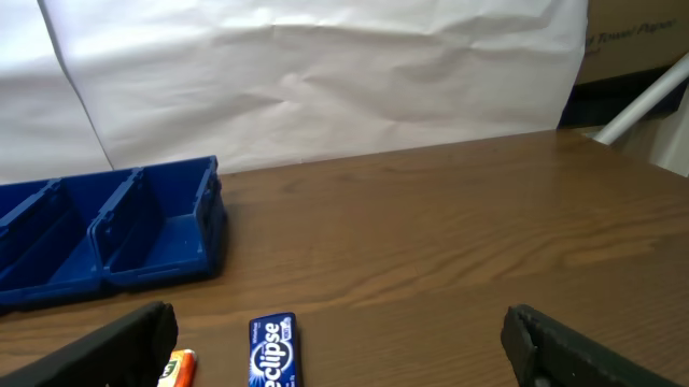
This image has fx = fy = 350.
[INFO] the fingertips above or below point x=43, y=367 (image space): Above.
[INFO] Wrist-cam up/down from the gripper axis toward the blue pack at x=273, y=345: Down.
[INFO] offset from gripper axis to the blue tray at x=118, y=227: 23.9 cm to the left; 12.9 cm down.
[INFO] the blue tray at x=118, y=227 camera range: 36.8 cm.
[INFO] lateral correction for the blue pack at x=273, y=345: 5.5 cm to the left.
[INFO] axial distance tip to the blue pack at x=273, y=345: 11.0 cm.
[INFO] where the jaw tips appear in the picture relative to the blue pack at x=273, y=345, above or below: Above.
